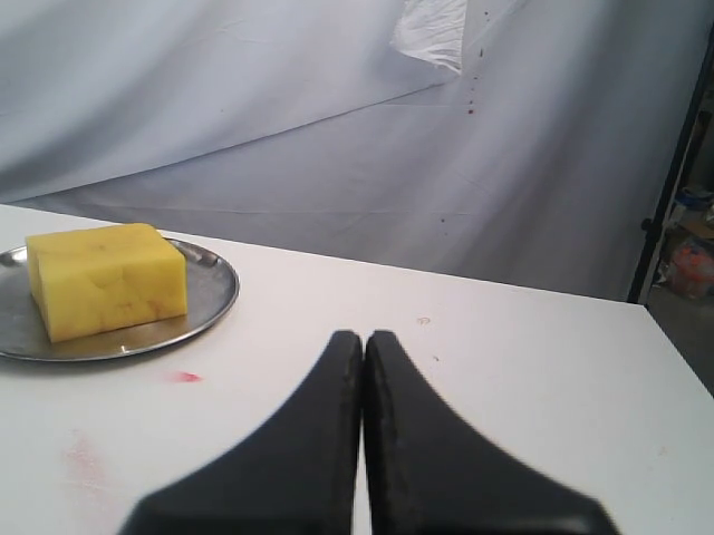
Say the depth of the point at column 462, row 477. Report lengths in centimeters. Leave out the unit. 6.3
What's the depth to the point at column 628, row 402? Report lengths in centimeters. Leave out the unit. 51.2
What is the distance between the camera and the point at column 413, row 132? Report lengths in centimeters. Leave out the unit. 119.2
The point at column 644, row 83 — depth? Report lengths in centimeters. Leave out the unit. 112.6
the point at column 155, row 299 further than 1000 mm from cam nope
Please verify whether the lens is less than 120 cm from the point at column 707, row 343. nope
